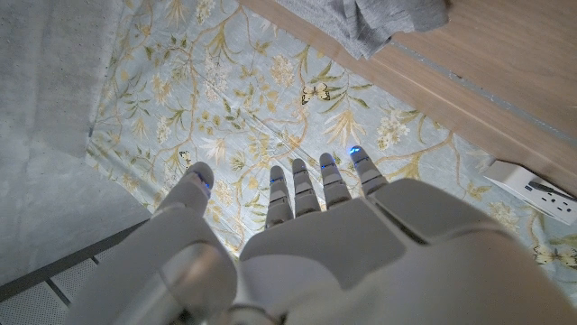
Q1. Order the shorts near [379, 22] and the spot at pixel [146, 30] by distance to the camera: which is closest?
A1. The shorts near [379, 22]

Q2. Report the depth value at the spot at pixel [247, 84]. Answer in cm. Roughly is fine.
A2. 64 centimetres

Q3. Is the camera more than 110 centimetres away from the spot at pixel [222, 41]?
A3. No

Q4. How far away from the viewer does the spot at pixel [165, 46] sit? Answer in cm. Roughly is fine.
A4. 72 centimetres

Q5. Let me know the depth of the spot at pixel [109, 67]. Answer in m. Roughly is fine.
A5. 0.83 metres

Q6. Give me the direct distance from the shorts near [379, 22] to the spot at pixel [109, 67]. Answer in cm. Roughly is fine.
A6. 106 centimetres

